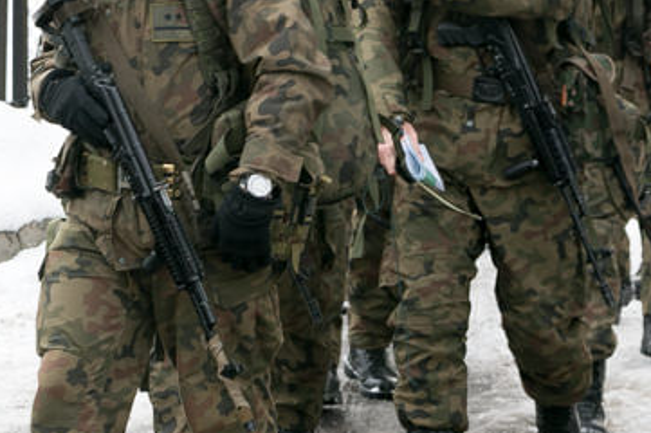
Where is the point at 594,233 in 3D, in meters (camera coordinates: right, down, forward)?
(0.80, 0.05, 12.32)

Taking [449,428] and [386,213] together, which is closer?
[449,428]

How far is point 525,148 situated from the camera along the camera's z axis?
1154 cm

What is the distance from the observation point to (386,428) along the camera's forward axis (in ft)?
45.9

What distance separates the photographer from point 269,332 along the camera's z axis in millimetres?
9628

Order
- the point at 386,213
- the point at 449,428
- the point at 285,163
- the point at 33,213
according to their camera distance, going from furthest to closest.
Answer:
1. the point at 33,213
2. the point at 386,213
3. the point at 449,428
4. the point at 285,163

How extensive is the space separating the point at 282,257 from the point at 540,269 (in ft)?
7.62

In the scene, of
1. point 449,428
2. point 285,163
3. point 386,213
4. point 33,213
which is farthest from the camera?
point 33,213

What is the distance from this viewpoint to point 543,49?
38.7 feet

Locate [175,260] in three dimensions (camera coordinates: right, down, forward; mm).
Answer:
(-326, 96, 9016)

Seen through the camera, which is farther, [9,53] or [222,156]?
[9,53]

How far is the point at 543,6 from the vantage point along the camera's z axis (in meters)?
11.4

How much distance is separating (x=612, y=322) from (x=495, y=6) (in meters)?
2.29

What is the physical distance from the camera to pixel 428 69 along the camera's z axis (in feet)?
38.6

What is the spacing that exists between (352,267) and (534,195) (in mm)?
3012

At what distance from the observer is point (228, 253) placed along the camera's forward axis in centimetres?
898

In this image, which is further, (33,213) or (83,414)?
(33,213)

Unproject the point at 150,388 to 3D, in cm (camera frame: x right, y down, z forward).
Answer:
(-49, 48, 1161)

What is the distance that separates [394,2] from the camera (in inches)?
462

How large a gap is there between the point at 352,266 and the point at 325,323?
6.69ft

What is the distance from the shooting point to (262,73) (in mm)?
9145

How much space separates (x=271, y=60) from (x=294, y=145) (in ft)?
0.64

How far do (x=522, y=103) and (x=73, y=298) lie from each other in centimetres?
269
